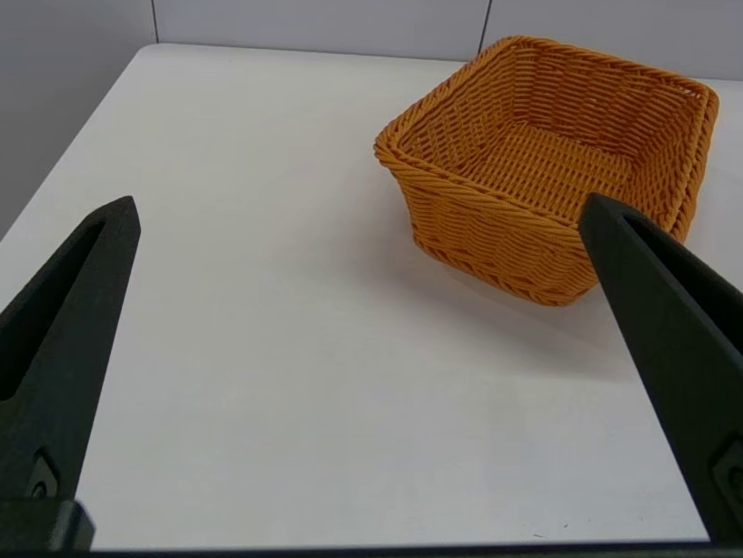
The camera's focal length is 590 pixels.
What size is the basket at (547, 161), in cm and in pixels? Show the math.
Real span: about 20.9 cm
Edges: (386, 126), (694, 213)
Span in pixels = sqrt((694 - 386)^2 + (213 - 126)^2) = 320 px
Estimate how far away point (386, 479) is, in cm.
30.6
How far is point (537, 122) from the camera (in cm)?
58.9
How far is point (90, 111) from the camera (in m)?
0.781
